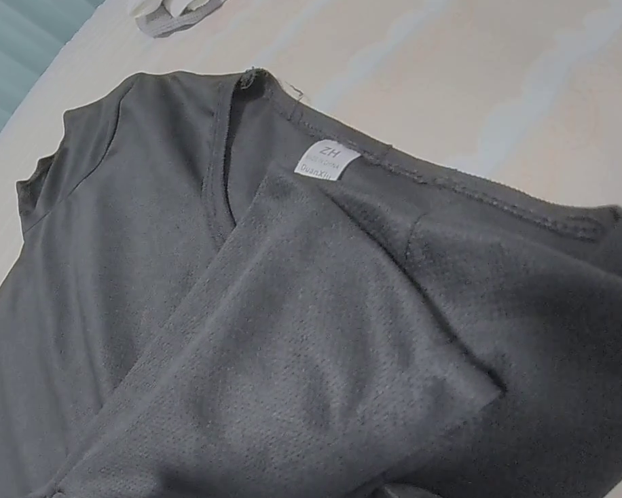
> Measure how much further back the surface at (229, 86) is relative to the surface at (488, 115).
Just about 5.9 centimeters.
> How far does the camera sit from the surface at (386, 115)?
Maybe 15.0 centimeters.
> Camera distance of the surface at (51, 454)?
The depth is 13.4 centimeters.
> Can you estimate how far the surface at (51, 454) is from the surface at (386, 115)?
~23.7 centimeters
> Compared with the surface at (5, 36), is the surface at (74, 363) closer to the camera? Answer yes or no.
Yes
> What's the depth to the surface at (283, 137)?
About 16.8 centimeters from the camera.
> Report the point-to-point distance between the surface at (74, 363) and the surface at (229, 86).
I get 17.8 centimeters.
> how far apart the surface at (283, 137) and the surface at (5, 36)
It comes to 164.9 centimeters.
